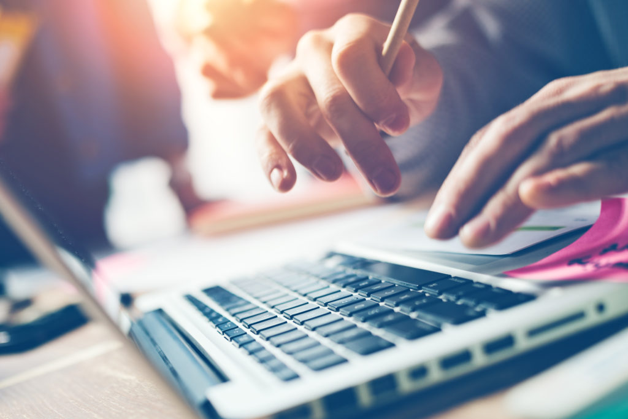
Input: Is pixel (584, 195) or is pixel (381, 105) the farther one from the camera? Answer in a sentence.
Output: From the camera's viewpoint, the farther of pixel (584, 195) and pixel (381, 105) is pixel (381, 105).
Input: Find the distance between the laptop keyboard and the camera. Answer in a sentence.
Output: By my estimate, the laptop keyboard is 31.7cm from the camera.
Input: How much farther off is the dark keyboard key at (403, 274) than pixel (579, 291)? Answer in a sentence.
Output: Along the optical axis, the dark keyboard key at (403, 274) is offset behind pixel (579, 291) by 7.9cm.
